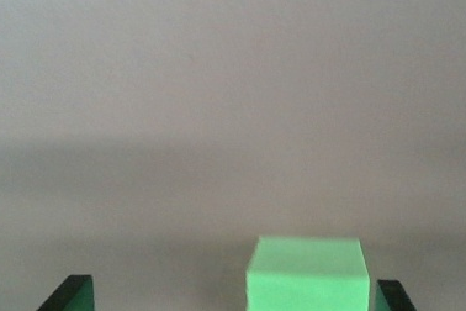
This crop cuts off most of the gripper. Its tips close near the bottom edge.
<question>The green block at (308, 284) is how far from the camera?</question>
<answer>0.227 meters</answer>
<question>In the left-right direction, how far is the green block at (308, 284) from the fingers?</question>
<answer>right 0.031 meters</answer>
